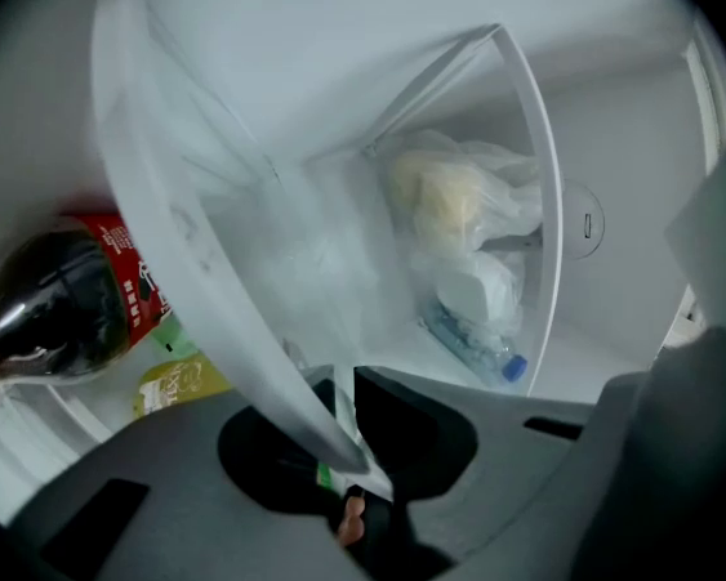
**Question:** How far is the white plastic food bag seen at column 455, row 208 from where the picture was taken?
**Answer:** The white plastic food bag seen at column 455, row 208 sits about 206mm away.

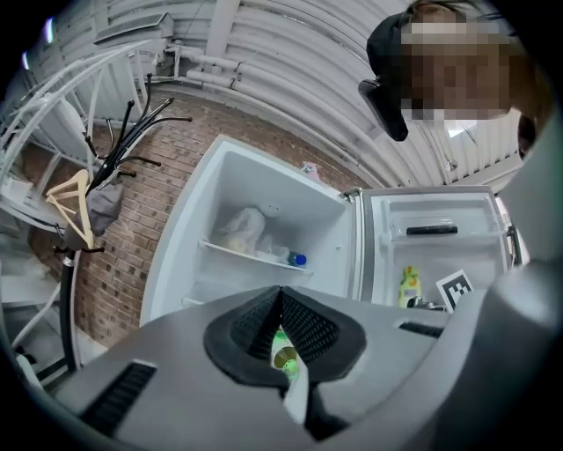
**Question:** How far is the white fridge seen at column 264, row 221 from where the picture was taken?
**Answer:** The white fridge seen at column 264, row 221 sits about 548mm away.

